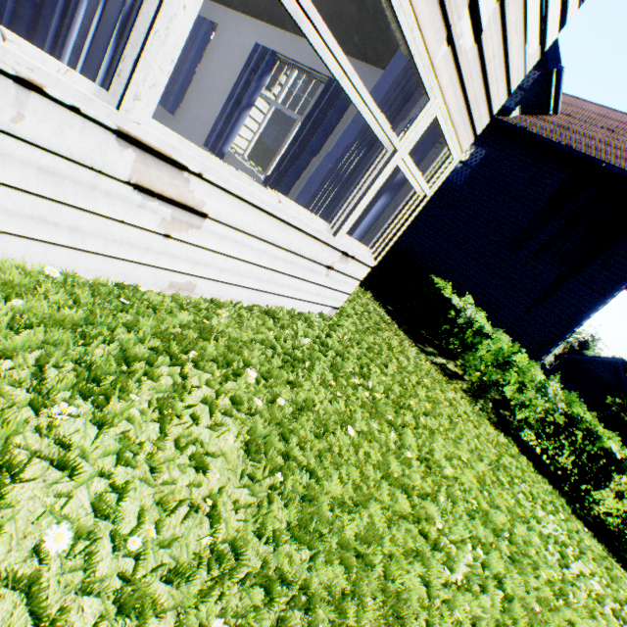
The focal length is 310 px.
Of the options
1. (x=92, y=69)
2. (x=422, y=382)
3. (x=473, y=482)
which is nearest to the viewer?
(x=92, y=69)

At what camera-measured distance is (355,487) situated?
227 cm

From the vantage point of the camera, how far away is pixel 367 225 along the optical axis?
3836 mm

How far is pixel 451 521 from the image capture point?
9.20ft

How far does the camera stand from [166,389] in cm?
170

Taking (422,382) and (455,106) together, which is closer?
(455,106)

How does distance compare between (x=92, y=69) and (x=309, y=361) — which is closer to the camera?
(x=92, y=69)

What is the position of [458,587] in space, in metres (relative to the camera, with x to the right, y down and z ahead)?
(1.06, 1.99, 2.28)

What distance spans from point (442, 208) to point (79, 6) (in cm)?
1283

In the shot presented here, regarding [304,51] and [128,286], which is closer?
[128,286]

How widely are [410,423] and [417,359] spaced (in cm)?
306

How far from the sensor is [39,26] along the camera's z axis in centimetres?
152

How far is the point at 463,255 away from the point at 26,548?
42.5 feet

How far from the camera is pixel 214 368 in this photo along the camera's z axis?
223 centimetres

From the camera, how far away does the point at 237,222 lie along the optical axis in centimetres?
239

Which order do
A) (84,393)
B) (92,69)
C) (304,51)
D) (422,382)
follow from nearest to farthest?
1. (84,393)
2. (92,69)
3. (422,382)
4. (304,51)

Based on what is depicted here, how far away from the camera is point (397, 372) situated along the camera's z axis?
4496mm

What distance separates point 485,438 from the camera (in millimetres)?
5359

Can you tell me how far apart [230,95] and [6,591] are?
7.72m

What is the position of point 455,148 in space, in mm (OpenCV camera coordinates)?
(1558, -1816, 3449)

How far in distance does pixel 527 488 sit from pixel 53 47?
23.0ft

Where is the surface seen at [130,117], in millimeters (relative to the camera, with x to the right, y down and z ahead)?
(-916, -985, 1572)

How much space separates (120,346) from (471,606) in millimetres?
2926
